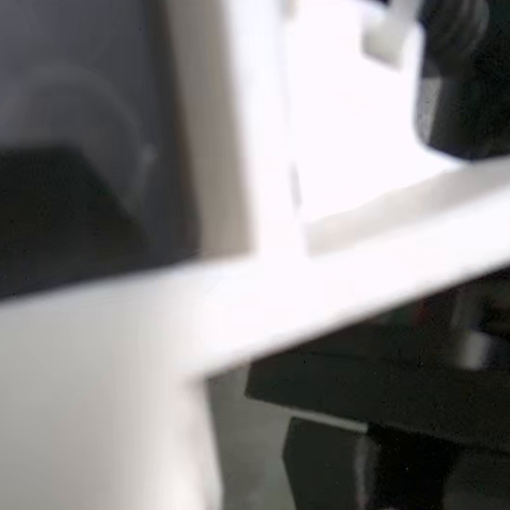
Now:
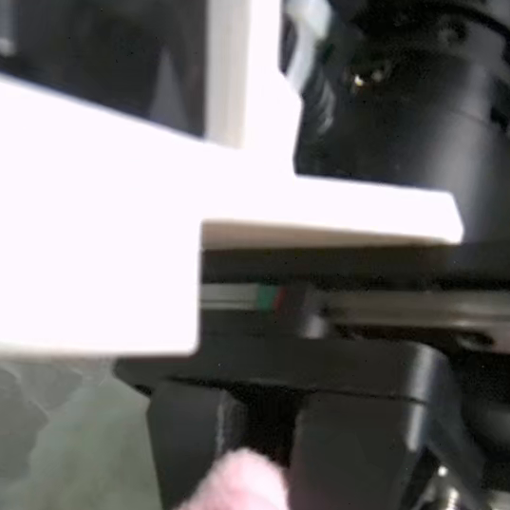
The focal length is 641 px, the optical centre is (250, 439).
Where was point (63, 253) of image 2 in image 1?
moved
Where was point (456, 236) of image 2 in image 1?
moved
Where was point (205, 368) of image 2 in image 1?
moved
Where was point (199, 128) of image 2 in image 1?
moved
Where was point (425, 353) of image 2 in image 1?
moved
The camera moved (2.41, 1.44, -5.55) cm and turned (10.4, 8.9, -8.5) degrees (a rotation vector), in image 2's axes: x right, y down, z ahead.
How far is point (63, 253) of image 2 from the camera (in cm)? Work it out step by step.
Same point in image 1: it moved, so can't triangulate
Estimated depth ≈ 5.5 cm
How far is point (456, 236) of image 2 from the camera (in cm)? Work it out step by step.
Same point in image 1: it moved, so can't triangulate
Estimated depth ≈ 10.8 cm
